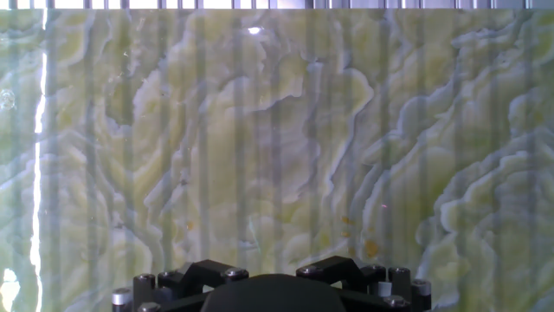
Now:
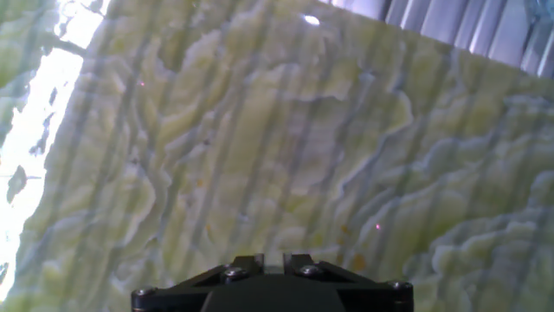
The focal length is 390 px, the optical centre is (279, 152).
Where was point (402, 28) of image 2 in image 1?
[331, 8]
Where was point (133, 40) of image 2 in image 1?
[78, 108]
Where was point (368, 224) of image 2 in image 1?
[367, 207]
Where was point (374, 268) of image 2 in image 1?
[388, 248]
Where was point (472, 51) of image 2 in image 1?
[404, 7]
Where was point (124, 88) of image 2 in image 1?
[84, 158]
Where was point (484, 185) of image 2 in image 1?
[463, 131]
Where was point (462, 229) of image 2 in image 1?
[458, 179]
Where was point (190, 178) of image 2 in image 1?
[179, 223]
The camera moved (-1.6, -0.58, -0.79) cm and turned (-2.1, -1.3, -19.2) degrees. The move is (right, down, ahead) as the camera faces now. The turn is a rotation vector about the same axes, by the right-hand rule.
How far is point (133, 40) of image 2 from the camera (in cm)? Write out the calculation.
Match in image 1: (78, 108)
Lens distortion: small
With the camera's turn undone = (78, 108) rotated by (2.1, 1.3, 19.2) degrees = (115, 32)
Shift in x = 115 − 133 = -18 px
Pixels from centre = 115 − 279 = -164 px
Depth = (focal length × move right − pixels from centre × move ahead) ÷ shift = (390 × (-1.6) − (-164) × (-0.79)) ÷ (-18) = (-624 − 129.56) ÷ (-18) = -753.56 ÷ (-18) = 41.9 cm
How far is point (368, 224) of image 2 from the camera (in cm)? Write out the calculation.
Match in image 1: (367, 207)
Lens distortion: small
With the camera's turn undone = (367, 207) rotated by (2.1, 1.3, 19.2) degrees = (355, 220)
Shift in x = 355 − 368 = -13 px
Pixels from centre = 355 − 279 = 76 px
Depth = (focal length × move right − pixels from centre × move ahead) ÷ shift = (390 × (-1.6) − 76 × (-0.79)) ÷ (-13) = (-624 − (-60.04)) ÷ (-13) = -563.96 ÷ (-13) = 43.4 cm
